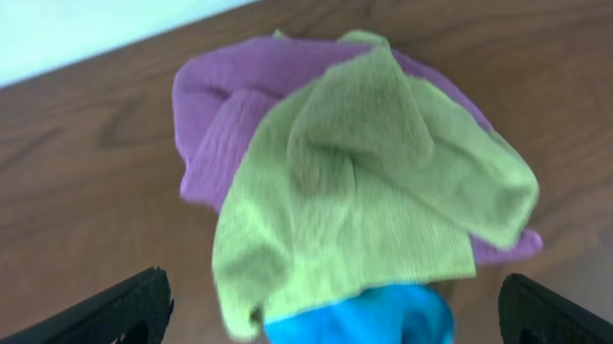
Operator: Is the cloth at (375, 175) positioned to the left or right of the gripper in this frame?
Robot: It's right for the cloth at (375, 175).
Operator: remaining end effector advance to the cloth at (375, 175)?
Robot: 5.2 inches forward.
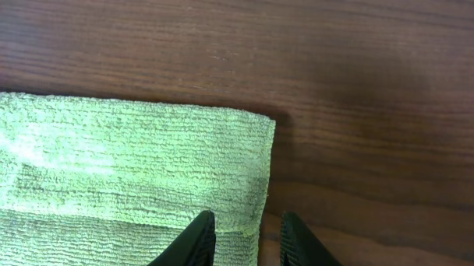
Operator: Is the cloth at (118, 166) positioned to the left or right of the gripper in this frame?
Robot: It's left for the cloth at (118, 166).
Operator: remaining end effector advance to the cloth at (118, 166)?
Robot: 1.9 inches forward.
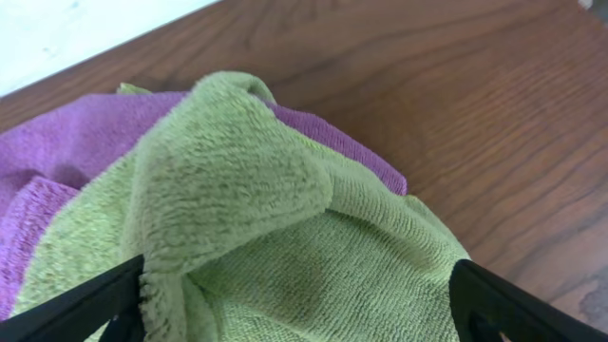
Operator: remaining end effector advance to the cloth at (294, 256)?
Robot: 1.2 inches forward.
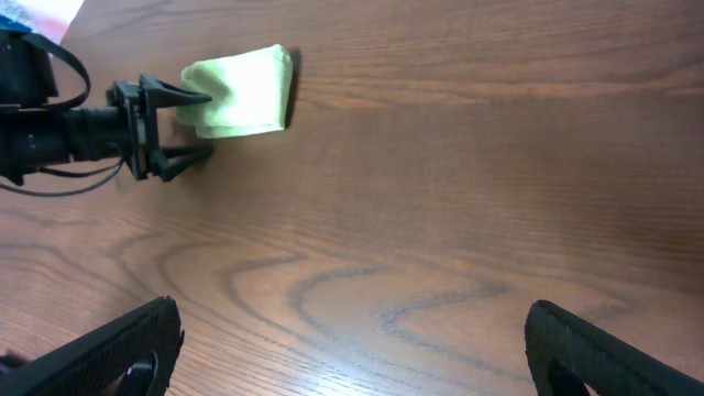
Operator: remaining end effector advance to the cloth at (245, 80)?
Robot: 15.9 inches forward.
